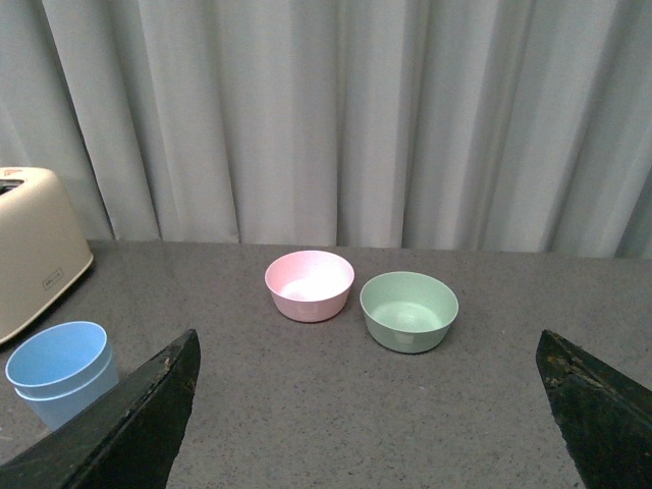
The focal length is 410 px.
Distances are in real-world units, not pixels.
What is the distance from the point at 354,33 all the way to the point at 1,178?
520 millimetres

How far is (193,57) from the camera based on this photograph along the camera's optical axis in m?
0.547

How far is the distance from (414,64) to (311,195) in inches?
9.62

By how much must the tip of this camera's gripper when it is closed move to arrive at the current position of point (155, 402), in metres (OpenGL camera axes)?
(-0.041, -0.007, 0.023)

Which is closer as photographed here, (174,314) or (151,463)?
(151,463)

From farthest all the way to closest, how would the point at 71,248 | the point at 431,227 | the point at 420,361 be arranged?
the point at 431,227 > the point at 71,248 > the point at 420,361

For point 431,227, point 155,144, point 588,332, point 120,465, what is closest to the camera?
point 120,465

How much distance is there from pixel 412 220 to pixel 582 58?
0.332m

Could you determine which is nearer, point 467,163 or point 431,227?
point 467,163

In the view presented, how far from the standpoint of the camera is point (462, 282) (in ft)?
2.001

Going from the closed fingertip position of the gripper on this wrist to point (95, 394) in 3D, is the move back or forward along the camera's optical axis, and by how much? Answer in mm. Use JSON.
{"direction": "forward", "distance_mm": 253}

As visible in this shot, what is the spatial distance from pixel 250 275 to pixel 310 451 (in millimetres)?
310

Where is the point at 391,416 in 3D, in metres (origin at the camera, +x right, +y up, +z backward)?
(0.065, -0.168, -0.407)

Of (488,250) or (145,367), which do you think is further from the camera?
(488,250)

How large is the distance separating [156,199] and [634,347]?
729mm

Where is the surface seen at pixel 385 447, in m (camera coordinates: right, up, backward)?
(0.055, -0.186, -0.378)

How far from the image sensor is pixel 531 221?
0.680 m

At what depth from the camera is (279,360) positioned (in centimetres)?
47.4

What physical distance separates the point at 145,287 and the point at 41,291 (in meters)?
0.128

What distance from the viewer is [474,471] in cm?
35.9

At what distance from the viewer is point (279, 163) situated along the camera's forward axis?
2.086 feet

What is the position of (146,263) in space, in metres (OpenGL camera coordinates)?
(-0.295, -0.023, -0.661)

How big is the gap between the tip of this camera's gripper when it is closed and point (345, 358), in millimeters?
390

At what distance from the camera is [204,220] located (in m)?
0.693

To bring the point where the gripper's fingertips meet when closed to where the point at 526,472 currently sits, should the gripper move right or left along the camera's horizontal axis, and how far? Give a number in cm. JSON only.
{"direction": "right", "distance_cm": 17.0}

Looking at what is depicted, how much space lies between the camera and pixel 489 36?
535 millimetres

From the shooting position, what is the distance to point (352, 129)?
63.1cm
